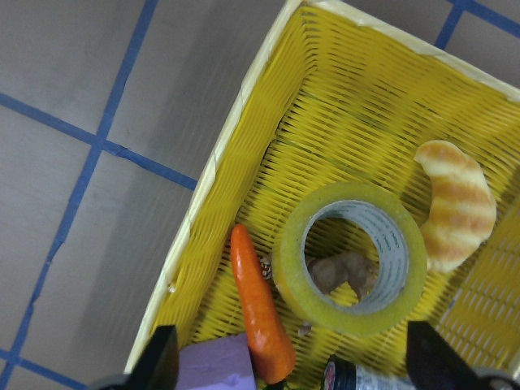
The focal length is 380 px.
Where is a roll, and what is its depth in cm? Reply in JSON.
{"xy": [369, 206], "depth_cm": 28.6}
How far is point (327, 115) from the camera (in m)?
0.317
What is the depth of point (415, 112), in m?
0.320
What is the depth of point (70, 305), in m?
0.362
